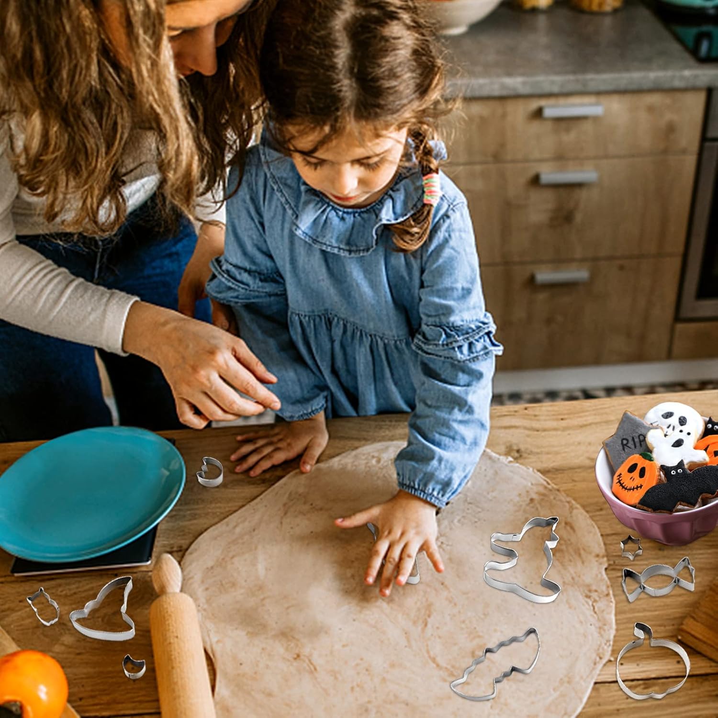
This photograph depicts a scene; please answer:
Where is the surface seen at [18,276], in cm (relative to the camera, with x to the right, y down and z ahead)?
(-46, -11, 113)

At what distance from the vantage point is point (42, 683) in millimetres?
741

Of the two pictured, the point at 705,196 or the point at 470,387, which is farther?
the point at 705,196

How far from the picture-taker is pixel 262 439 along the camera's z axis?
1.11 metres

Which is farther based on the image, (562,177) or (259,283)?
(562,177)

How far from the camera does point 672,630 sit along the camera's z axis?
2.79 feet

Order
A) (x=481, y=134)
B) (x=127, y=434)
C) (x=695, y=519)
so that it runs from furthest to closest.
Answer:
(x=481, y=134)
(x=127, y=434)
(x=695, y=519)

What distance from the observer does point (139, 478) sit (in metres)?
1.05

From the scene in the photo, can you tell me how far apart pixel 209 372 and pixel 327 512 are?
0.72ft

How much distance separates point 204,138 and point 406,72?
0.34 meters

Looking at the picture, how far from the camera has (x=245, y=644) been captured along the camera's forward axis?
0.88 m

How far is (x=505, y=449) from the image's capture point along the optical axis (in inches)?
42.3

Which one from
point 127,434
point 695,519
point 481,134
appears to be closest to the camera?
point 695,519

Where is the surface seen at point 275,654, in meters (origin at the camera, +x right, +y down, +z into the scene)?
(-0.09, 0.30, 0.86)

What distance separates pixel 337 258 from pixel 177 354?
9.5 inches

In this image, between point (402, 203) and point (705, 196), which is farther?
point (705, 196)

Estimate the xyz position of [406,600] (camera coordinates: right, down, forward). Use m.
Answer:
(0.05, 0.26, 0.90)

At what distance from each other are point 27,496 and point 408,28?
0.71m

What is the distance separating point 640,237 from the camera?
6.97ft

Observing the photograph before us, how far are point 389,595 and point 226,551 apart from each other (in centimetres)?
20

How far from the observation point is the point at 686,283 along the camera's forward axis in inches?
86.6

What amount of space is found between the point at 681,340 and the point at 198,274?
150 centimetres

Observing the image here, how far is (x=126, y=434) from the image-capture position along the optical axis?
1107 millimetres
